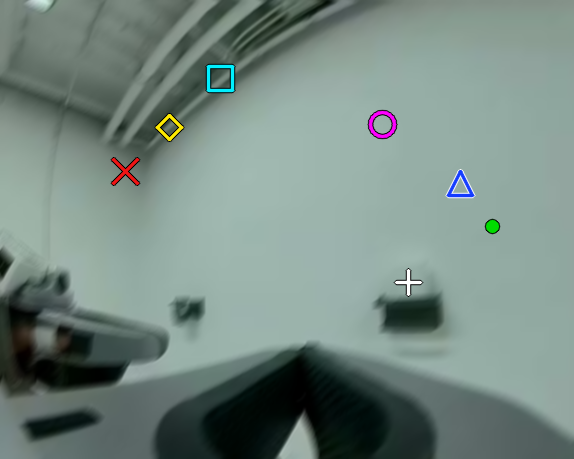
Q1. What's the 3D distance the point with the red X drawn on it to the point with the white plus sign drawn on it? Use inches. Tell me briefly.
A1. approx 98 inches

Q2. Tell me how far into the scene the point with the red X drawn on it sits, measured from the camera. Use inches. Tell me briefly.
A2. Close to 78 inches.

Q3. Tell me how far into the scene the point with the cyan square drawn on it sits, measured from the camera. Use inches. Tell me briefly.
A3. It's about 53 inches away.

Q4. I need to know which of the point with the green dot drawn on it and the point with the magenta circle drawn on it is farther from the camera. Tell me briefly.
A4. The point with the magenta circle drawn on it is more distant.

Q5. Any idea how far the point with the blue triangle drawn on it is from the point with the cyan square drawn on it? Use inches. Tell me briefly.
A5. Just about 59 inches.

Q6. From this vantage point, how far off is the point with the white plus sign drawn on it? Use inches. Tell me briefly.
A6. 21 inches.

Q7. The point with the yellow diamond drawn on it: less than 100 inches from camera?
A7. yes

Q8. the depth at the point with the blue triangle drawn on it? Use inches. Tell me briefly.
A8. Close to 22 inches.

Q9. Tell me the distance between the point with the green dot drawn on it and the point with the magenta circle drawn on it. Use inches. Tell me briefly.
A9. About 19 inches, straight-line.

